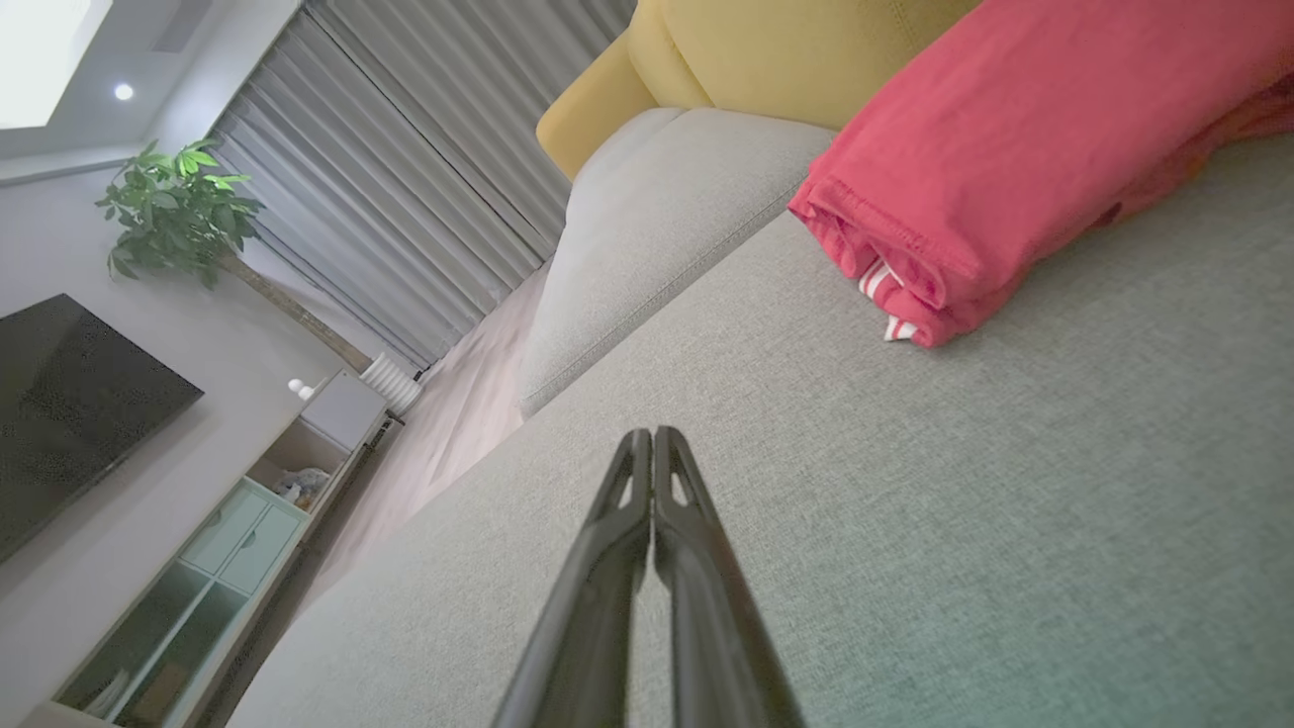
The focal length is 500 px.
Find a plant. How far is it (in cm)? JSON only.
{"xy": [178, 207], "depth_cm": 251.3}
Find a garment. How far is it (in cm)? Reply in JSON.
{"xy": [1011, 152], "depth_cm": 17.5}
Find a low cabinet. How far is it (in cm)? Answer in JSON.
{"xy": [222, 536], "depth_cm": 186.2}
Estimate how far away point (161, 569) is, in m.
1.662
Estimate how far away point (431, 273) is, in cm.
367.4
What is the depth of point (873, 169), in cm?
21.3
